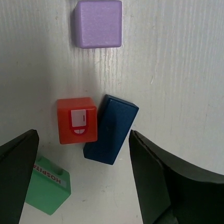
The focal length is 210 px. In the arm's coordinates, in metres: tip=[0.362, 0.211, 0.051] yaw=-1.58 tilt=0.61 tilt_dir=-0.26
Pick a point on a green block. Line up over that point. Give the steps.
Green block: at (48, 186)
Spot straight below the gripper: (81, 130)
Offset right in the picture ≈ -0.028 m
Offset up in the picture ≈ -0.050 m
Picture right, in the arm's axes = (cos(yaw), sin(yaw)) = (cos(-1.58), sin(-1.58)) = (-0.009, -1.000)
Picture up, in the arm's axes = (-sin(yaw), cos(yaw)) = (1.000, -0.009)
Move = offset right * picture right + offset up * picture up = -0.028 * (-0.009, -1.000) + (-0.050) * (1.000, -0.009) = (-0.050, 0.028) m
Goal = tip + move = (0.362, 0.211) + (-0.050, 0.028) = (0.312, 0.239) m
Length of the move = sqrt((-0.050)^2 + 0.028^2) = 0.057 m
Lined up before moving (within 0.02 m)? 0.057 >= 0.02, so no
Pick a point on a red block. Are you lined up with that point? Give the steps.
Red block: at (76, 120)
Spot straight below the gripper: (81, 130)
Offset right in the picture ≈ -0.004 m
Offset up in the picture ≈ 0.008 m
Picture right, in the arm's axes = (cos(yaw), sin(yaw)) = (cos(-1.58), sin(-1.58)) = (-0.009, -1.000)
Picture up, in the arm's axes = (-sin(yaw), cos(yaw)) = (1.000, -0.009)
Move = offset right * picture right + offset up * picture up = -0.004 * (-0.009, -1.000) + 0.008 * (1.000, -0.009) = (0.008, 0.004) m
Goal = tip + move = (0.362, 0.211) + (0.008, 0.004) = (0.370, 0.215) m
Length of the move = sqrt(0.008^2 + 0.004^2) = 0.009 m
Lined up (within 0.02 m)? 0.009 < 0.02, so yes
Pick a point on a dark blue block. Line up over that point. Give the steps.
Dark blue block: at (111, 129)
Spot straight below the gripper: (81, 130)
Offset right in the picture ≈ 0.028 m
Offset up in the picture ≈ -0.007 m
Picture right, in the arm's axes = (cos(yaw), sin(yaw)) = (cos(-1.58), sin(-1.58)) = (-0.009, -1.000)
Picture up, in the arm's axes = (-sin(yaw), cos(yaw)) = (1.000, -0.009)
Move = offset right * picture right + offset up * picture up = 0.028 * (-0.009, -1.000) + (-0.007) * (1.000, -0.009) = (-0.007, -0.028) m
Goal = tip + move = (0.362, 0.211) + (-0.007, -0.028) = (0.355, 0.183) m
Length of the move = sqrt((-0.007)^2 + (-0.028)^2) = 0.029 m
Lined up before moving (within 0.02 m)? 0.029 >= 0.02, so no
